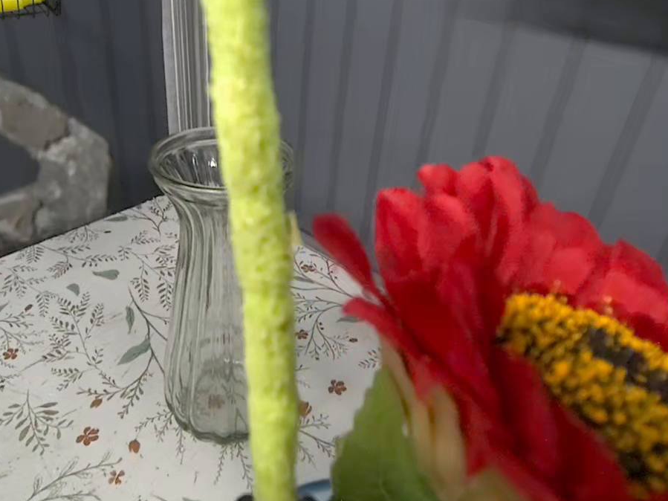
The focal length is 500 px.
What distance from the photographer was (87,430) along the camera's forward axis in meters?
0.39

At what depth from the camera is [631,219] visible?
442mm

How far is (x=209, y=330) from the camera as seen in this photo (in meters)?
0.34

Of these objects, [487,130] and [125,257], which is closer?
[487,130]

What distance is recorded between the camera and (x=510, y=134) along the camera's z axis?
1.569 feet

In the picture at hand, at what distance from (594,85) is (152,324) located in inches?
17.37

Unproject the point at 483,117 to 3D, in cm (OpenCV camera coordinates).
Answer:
(13.7, -11.8, 48.9)

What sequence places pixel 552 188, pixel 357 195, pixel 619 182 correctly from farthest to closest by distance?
pixel 357 195, pixel 552 188, pixel 619 182

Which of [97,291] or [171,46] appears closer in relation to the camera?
[97,291]

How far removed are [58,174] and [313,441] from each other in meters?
0.35

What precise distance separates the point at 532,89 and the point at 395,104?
0.459 ft

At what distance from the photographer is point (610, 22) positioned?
40.1 cm

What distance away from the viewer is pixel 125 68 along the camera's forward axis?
0.65m

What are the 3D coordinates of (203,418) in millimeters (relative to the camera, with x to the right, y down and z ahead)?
(-103, 121, 381)

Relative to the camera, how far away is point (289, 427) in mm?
64

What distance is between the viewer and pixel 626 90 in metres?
0.41

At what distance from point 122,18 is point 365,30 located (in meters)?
0.32
